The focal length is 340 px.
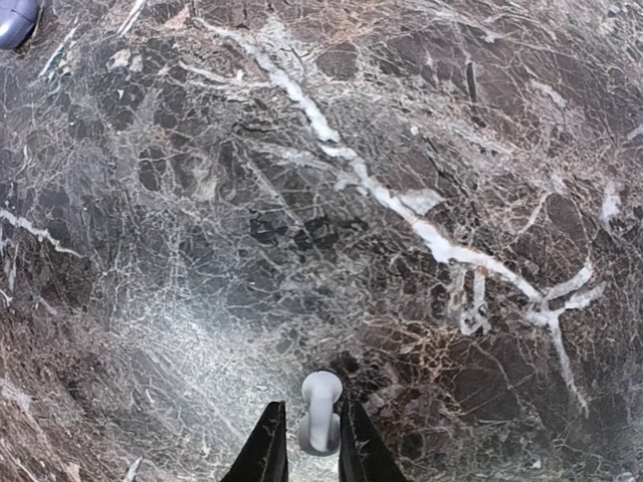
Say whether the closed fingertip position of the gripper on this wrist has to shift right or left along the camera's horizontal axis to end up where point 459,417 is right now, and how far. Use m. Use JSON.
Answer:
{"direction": "right", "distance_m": 0.050}

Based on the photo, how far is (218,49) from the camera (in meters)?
0.126

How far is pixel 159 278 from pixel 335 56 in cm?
10.7

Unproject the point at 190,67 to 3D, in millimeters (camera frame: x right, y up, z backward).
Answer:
(-52, 74, -128)

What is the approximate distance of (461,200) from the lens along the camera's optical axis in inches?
4.11

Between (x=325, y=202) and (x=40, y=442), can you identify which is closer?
(x=325, y=202)

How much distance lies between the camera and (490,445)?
0.096 metres

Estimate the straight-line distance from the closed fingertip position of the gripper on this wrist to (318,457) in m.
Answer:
0.029

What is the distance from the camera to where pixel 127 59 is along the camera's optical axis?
0.448ft

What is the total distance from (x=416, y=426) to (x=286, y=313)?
0.060m

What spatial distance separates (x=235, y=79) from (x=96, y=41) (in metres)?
0.104

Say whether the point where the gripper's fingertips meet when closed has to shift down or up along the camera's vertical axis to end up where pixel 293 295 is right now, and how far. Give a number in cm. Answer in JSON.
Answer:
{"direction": "up", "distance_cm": 3.4}

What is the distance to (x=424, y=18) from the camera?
110 millimetres

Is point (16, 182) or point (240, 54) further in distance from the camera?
point (16, 182)

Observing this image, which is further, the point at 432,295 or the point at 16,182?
the point at 16,182

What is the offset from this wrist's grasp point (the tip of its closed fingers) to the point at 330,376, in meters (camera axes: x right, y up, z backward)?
(0.006, 0.007, -0.015)

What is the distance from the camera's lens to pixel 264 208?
117 mm

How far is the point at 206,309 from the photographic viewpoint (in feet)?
0.390

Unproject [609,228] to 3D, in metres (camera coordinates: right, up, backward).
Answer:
(0.108, 0.005, -0.092)

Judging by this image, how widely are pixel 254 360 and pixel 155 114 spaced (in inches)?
4.22

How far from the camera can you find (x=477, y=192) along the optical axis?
10.3 centimetres

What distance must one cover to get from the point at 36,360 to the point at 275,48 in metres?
0.196

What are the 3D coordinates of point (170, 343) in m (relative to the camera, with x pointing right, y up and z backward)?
(-0.054, -0.039, -0.121)

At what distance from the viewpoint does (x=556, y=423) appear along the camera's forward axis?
0.300 feet

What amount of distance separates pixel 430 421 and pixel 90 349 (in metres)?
0.144
